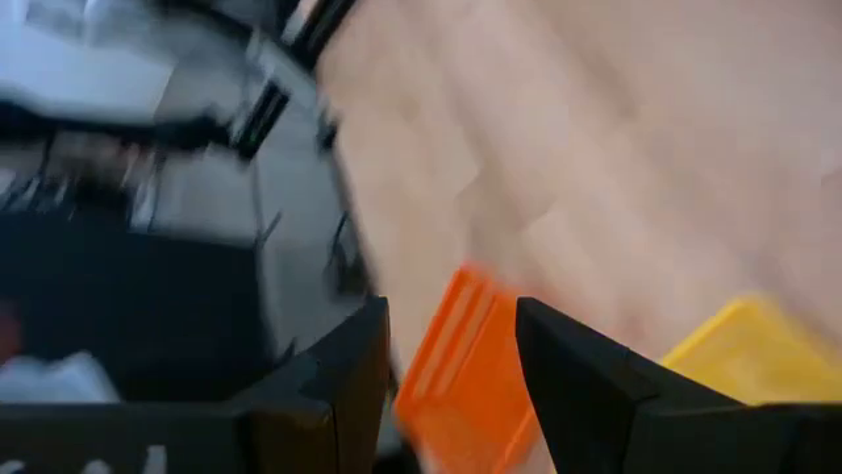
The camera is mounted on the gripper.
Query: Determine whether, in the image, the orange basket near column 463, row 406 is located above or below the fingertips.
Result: Below
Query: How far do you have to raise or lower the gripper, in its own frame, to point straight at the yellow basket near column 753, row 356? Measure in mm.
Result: 97 mm down
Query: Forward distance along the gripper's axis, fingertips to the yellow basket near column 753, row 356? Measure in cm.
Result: 11.6 cm
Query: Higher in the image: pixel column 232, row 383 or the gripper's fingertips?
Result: The gripper's fingertips
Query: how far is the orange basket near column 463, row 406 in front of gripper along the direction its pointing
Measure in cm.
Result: 22.3 cm
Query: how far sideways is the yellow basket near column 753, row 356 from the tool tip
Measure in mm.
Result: 189 mm to the right
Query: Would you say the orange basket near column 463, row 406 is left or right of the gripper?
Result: Right
